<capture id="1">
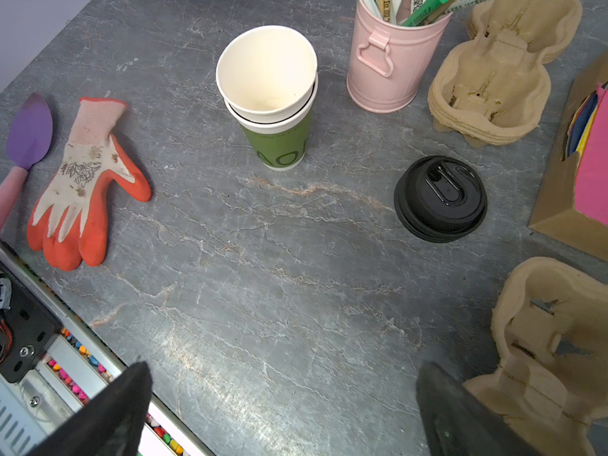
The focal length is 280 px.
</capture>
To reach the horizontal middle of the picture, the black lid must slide left.
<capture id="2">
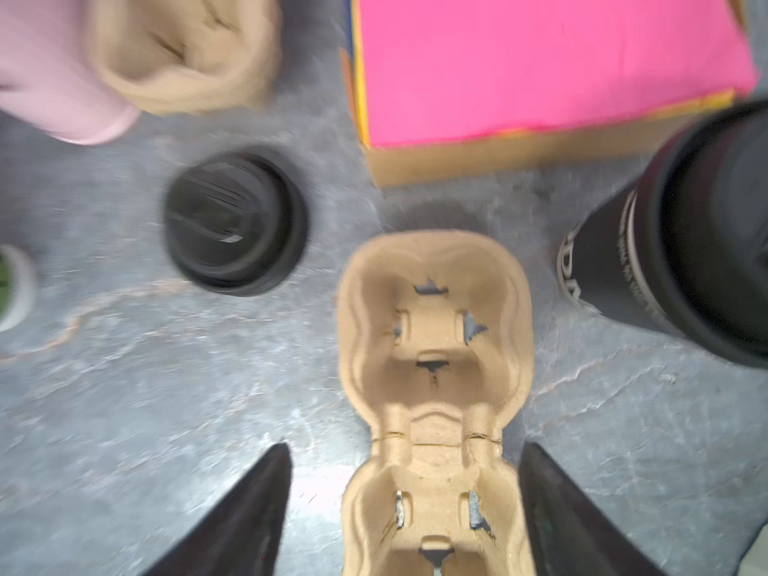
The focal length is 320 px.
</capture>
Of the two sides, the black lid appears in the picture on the left.
